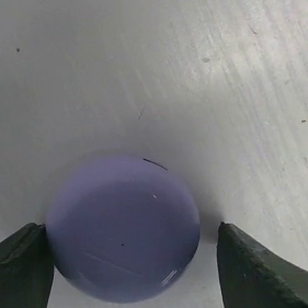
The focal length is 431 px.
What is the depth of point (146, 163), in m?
0.14
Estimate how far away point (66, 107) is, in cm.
13.8
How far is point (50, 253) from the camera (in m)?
0.14
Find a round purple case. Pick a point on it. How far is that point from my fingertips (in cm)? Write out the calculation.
Where the fingertips would meet: at (133, 233), depth: about 14.9 cm
Round purple case: at (124, 226), depth: about 13.1 cm
Forward = object depth - fingertip depth = 13.1 - 14.9 = -1.8 cm
Right of the fingertips: about -0.3 cm
Down from the fingertips: about -0.4 cm
Distance = sqrt(forward^2 + right^2 + down^2) = sqrt((-1.8)^2 + (-0.3)^2 + (-0.4)^2) = 1.9 cm
